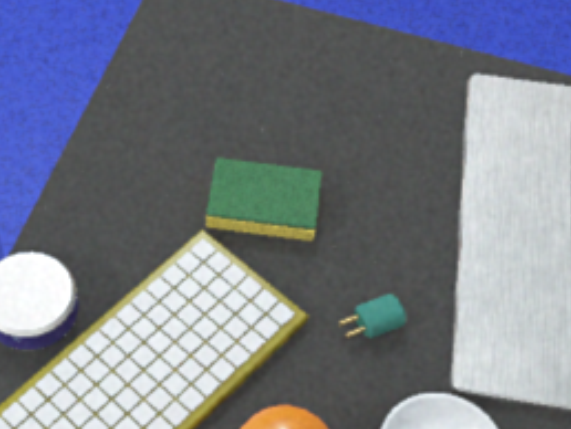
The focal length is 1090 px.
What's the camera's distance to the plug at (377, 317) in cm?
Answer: 95.8 cm
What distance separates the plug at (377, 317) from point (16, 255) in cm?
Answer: 32.3 cm
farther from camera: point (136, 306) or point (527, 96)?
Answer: point (527, 96)
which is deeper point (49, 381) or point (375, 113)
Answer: point (375, 113)
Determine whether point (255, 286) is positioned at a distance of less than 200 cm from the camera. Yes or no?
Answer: yes
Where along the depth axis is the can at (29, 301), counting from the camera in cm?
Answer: 92.3 cm
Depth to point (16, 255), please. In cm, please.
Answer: 94.9 cm
